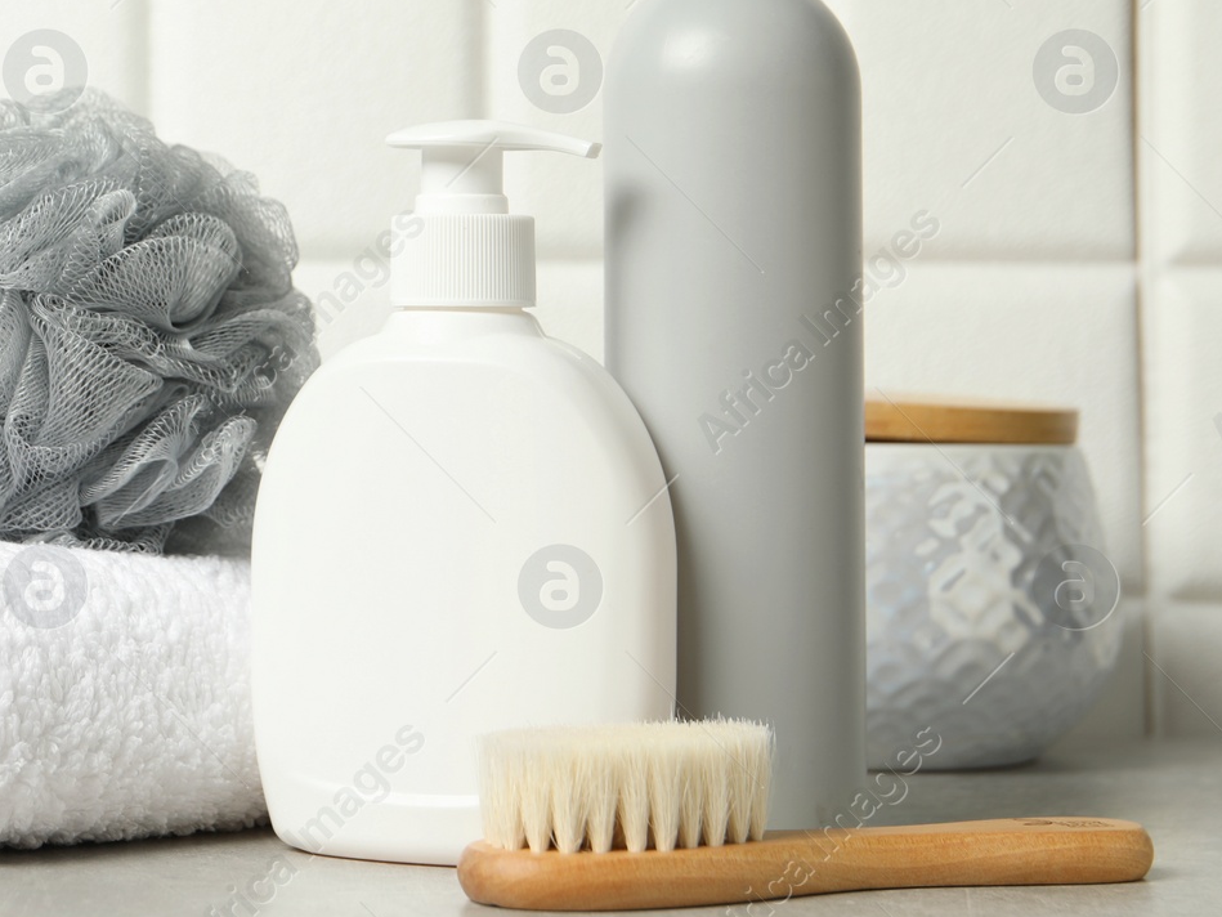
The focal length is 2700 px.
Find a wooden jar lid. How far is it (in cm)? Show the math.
Position in the image: (966, 420)
Edge pixels: (863, 416), (1075, 426)
Apparent size = sqrt((1075 - 863)^2 + (426 - 416)^2) = 212 px
Physical size ≈ 5.8 cm
Depth = focal length * physical size / apparent size = 2700 * 5.8 / 212 = 73.9 cm
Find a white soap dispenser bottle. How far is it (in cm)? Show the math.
Position in the image: (451, 536)
Edge pixels: (395, 858), (519, 128)
Apparent size = sqrt((519 - 395)^2 + (858 - 128)^2) = 740 px
Physical size ≈ 16.0 cm
Depth = focal length * physical size / apparent size = 2700 * 16.0 / 740 = 58.4 cm
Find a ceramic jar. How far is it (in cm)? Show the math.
Position in the image: (980, 595)
Edge pixels: (980, 426), (984, 765)
Apparent size = sqrt((984 - 980)^2 + (765 - 426)^2) = 339 px
Physical size ≈ 9.1 cm
Depth = focal length * physical size / apparent size = 2700 * 9.1 / 339 = 72.5 cm
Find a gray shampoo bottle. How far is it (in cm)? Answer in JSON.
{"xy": [746, 309], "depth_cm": 59.7}
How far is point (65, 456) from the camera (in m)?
0.634
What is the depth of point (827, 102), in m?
0.602
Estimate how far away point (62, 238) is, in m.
0.631
